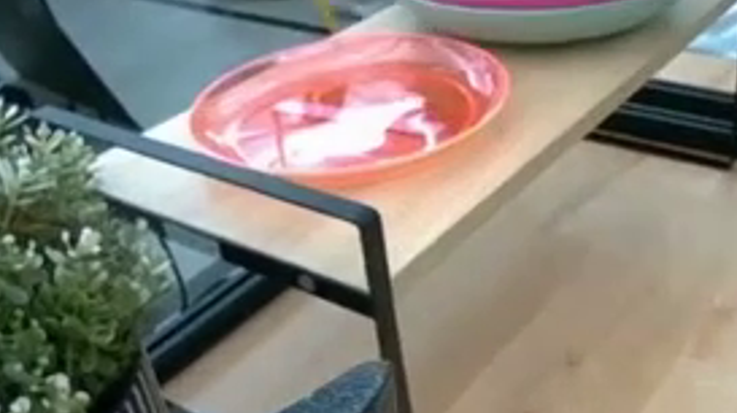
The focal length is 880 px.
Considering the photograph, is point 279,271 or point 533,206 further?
point 533,206

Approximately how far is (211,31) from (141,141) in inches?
128.58

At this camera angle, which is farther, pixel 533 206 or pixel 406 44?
pixel 533 206

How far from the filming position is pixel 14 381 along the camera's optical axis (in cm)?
30.1

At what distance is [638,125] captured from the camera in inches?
27.36

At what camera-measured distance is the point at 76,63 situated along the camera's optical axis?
2752 mm

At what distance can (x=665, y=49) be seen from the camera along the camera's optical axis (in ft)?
1.594

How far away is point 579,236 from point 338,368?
19.4 cm

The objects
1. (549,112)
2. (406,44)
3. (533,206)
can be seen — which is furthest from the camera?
(533,206)

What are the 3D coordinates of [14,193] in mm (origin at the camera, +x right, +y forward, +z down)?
(-114, 315, -4)

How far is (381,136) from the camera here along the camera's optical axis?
0.426 m

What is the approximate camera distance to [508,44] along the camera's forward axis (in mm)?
506

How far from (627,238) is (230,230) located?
0.309 meters

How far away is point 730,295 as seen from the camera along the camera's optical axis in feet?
1.677

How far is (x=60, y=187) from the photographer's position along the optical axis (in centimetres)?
33.1

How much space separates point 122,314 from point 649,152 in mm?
476

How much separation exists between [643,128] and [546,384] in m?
0.299

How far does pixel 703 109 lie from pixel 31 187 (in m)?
0.538

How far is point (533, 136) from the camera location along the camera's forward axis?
412 millimetres

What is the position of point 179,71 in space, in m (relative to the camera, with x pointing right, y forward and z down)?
(-0.631, 3.238, -0.463)

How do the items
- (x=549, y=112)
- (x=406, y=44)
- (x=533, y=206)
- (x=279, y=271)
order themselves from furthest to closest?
1. (x=533, y=206)
2. (x=406, y=44)
3. (x=549, y=112)
4. (x=279, y=271)

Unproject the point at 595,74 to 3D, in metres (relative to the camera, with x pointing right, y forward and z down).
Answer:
(0.123, 0.464, -0.072)
